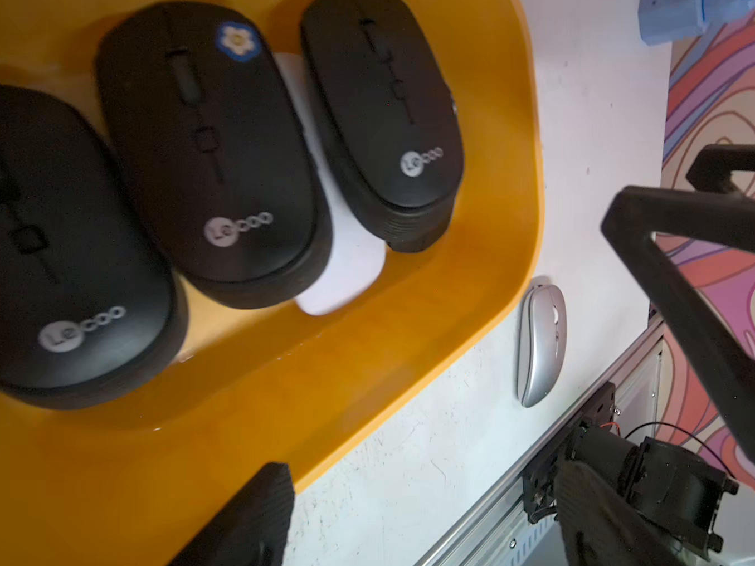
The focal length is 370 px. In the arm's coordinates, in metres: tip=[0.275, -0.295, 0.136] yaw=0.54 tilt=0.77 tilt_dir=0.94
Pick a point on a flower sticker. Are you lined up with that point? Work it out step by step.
Flower sticker: pixel (238, 40)
Spot straight below the gripper: (259, 347)
Offset right in the picture ≈ -0.011 m
Offset up in the picture ≈ 0.115 m
Picture right, in the arm's axes = (cos(yaw), sin(yaw)) = (cos(0.54), sin(0.54)) = (0.858, 0.514)
Picture up, in the arm's axes = (-sin(yaw), cos(yaw)) = (-0.514, 0.858)
Move = offset right × picture right + offset up × picture up = -0.011 × (0.858, 0.514) + 0.115 × (-0.514, 0.858) = (-0.069, 0.093) m
Goal = tip + move = (0.275, -0.295) + (-0.069, 0.093) = (0.206, -0.202) m
Length of the move = √((-0.069)² + 0.093²) = 0.116 m
Lined up (within 0.02 m)? 0.116 ≥ 0.02, so no
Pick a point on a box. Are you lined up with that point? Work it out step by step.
Box: pixel (244, 408)
Spot straight below the gripper: (259, 347)
Offset right in the picture ≈ -0.013 m
Offset up in the picture ≈ -0.020 m
Picture right, in the arm's axes = (cos(yaw), sin(yaw)) = (cos(0.54), sin(0.54)) = (0.858, 0.514)
Picture up, in the arm's axes = (-sin(yaw), cos(yaw)) = (-0.514, 0.858)
Move = offset right × picture right + offset up × picture up = -0.013 × (0.858, 0.514) + (-0.020) × (-0.514, 0.858) = (-0.001, -0.024) m
Goal = tip + move = (0.275, -0.295) + (-0.001, -0.024) = (0.274, -0.319) m
Length of the move = √((-0.001)² + (-0.024)²) = 0.024 m
Lined up (within 0.02 m)? 0.024 ≥ 0.02, so no
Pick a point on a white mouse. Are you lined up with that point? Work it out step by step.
White mouse: pixel (347, 270)
Spot straight below the gripper: (259, 347)
Offset right in the picture ≈ 0.037 m
Offset up in the picture ≈ 0.035 m
Picture right, in the arm's axes = (cos(yaw), sin(yaw)) = (cos(0.54), sin(0.54)) = (0.858, 0.514)
Picture up, in the arm's axes = (-sin(yaw), cos(yaw)) = (-0.514, 0.858)
Move = offset right × picture right + offset up × picture up = 0.037 × (0.858, 0.514) + 0.035 × (-0.514, 0.858) = (0.014, 0.049) m
Goal = tip + move = (0.275, -0.295) + (0.014, 0.049) = (0.289, -0.246) m
Length of the move = √(0.014² + 0.049²) = 0.051 m
Lined up (within 0.02 m)? 0.051 ≥ 0.02, so no
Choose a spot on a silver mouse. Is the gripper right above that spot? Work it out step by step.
Silver mouse: pixel (540, 338)
Spot straight below the gripper: (259, 347)
Offset right in the picture ≈ 0.223 m
Offset up in the picture ≈ -0.045 m (measured parallel to the ground, though from here the point appears above the landing spot)
Picture right, in the arm's axes = (cos(yaw), sin(yaw)) = (cos(0.54), sin(0.54)) = (0.858, 0.514)
Picture up, in the arm's axes = (-sin(yaw), cos(yaw)) = (-0.514, 0.858)
Move = offset right × picture right + offset up × picture up = 0.223 × (0.858, 0.514) + (-0.045) × (-0.514, 0.858) = (0.214, 0.076) m
Goal = tip + move = (0.275, -0.295) + (0.214, 0.076) = (0.489, -0.219) m
Length of the move = √(0.214² + 0.076²) = 0.227 m
Lined up (within 0.02 m)? 0.227 ≥ 0.02, so no
